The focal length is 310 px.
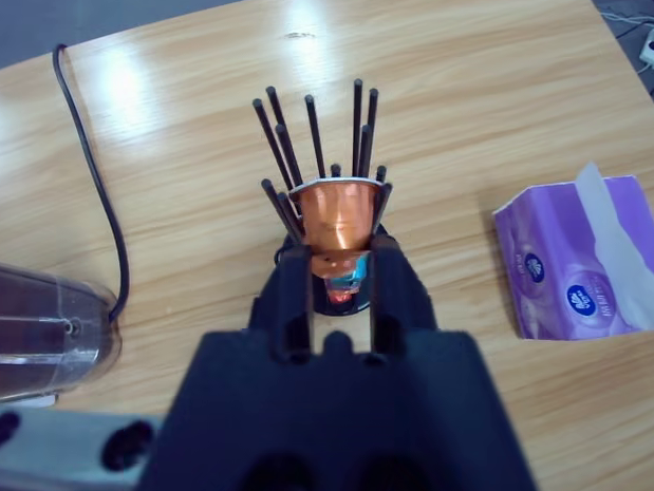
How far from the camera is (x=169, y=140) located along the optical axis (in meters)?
0.35

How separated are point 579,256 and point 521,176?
0.398ft

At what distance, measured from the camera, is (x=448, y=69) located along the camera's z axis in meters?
0.36

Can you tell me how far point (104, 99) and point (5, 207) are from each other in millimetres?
159

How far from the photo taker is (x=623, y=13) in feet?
4.44

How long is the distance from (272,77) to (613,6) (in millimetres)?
1924

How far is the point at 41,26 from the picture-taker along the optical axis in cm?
145.4

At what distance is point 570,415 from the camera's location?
0.845 ft

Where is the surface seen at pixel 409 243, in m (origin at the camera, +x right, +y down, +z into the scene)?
(0.081, -0.002, 0.307)

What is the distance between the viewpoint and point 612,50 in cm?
36.0

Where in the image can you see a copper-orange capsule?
(333, 213)

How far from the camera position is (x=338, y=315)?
28.3 centimetres

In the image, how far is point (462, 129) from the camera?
33.9 centimetres

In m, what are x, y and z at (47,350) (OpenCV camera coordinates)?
(-0.199, 0.074, 0.221)

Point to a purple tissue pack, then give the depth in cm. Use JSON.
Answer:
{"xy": [580, 261], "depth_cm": 22.7}

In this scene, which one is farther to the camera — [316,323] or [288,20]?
[288,20]

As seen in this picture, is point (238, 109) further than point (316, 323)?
Yes

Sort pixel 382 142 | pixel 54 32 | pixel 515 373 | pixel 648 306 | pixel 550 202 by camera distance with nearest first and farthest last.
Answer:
pixel 648 306 → pixel 550 202 → pixel 515 373 → pixel 382 142 → pixel 54 32

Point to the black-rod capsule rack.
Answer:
(357, 130)

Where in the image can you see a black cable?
(103, 197)

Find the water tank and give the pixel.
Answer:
[41,328]

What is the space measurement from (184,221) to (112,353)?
139mm
